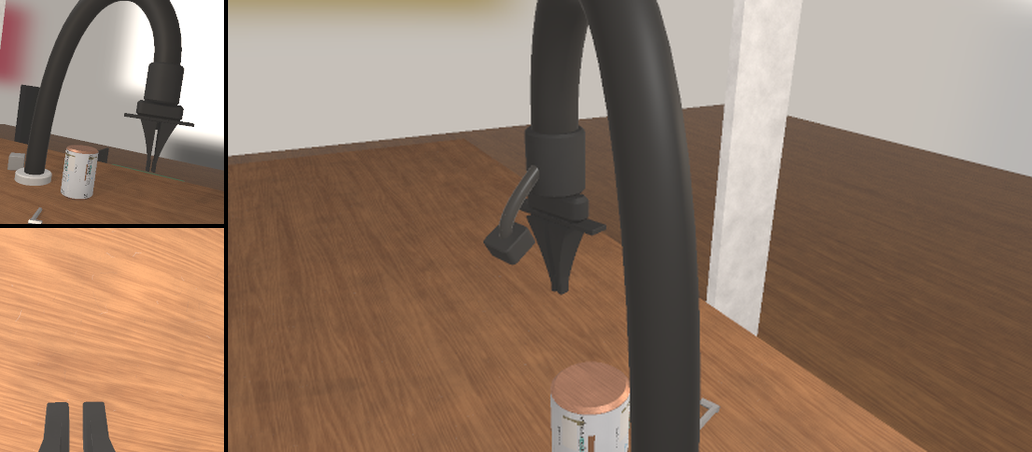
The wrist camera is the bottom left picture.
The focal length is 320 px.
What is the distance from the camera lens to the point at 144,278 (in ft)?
0.63

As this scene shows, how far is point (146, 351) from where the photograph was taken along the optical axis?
0.21 meters

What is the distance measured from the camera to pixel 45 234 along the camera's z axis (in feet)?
0.57

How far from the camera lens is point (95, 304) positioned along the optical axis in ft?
0.64

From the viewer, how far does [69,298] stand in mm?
192
